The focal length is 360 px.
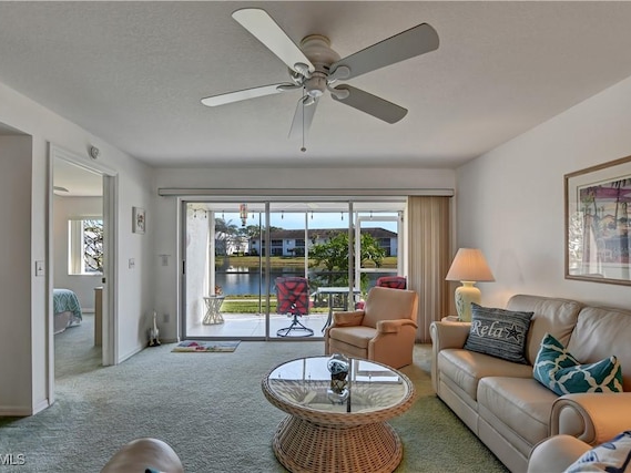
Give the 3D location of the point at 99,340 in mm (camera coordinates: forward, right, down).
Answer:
(4695, -2885, 1389)

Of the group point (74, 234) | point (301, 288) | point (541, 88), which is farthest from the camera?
point (74, 234)

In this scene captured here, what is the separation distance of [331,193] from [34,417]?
3803mm

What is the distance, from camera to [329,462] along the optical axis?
2.02 metres

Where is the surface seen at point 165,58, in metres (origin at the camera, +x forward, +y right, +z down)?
(2.05, -0.87, -1.03)

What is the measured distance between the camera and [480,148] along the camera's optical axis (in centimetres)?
406

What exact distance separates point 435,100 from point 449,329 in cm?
186

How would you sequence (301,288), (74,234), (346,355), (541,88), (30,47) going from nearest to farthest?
1. (30,47)
2. (541,88)
3. (346,355)
4. (301,288)
5. (74,234)

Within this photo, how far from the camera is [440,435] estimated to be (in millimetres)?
2505

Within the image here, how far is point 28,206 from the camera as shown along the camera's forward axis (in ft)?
8.82

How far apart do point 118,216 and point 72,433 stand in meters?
2.23

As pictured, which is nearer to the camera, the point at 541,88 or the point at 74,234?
the point at 541,88

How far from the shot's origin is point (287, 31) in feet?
5.97

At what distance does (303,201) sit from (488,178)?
235cm

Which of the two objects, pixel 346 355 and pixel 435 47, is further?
pixel 346 355

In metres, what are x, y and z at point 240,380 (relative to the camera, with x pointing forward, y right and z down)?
(3.49, -0.74, 1.41)

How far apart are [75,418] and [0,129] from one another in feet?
7.25

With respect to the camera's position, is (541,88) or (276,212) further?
(276,212)

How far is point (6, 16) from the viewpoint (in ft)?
5.43

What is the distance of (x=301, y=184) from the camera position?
494cm

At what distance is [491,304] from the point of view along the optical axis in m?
4.08

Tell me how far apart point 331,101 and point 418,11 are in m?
1.08

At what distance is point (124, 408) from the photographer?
2.84 meters
